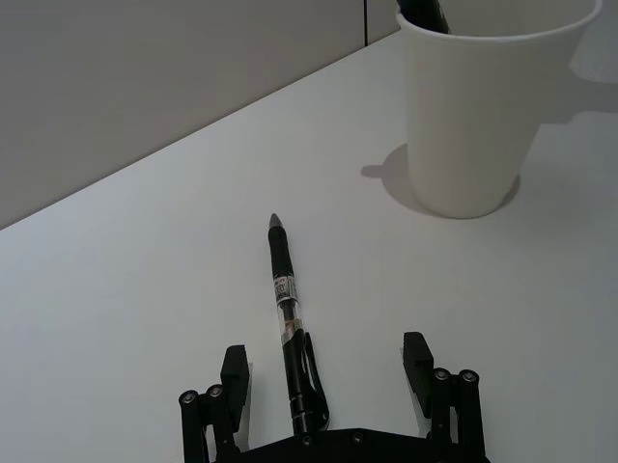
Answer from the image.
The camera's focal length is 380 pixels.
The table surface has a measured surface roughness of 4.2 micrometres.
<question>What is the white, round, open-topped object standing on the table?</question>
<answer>A white cup.</answer>
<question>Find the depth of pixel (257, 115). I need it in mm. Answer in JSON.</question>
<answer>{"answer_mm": 369}</answer>
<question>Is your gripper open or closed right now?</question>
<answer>It's open.</answer>
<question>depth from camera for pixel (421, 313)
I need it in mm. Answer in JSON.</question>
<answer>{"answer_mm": 209}</answer>
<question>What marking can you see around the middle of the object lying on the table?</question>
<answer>It has a pale band with small dark printing on it.</answer>
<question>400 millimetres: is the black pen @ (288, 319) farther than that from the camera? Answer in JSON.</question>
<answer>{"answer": false}</answer>
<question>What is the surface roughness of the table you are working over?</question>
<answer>The table's surface roughness is 4.2 micrometres.</answer>
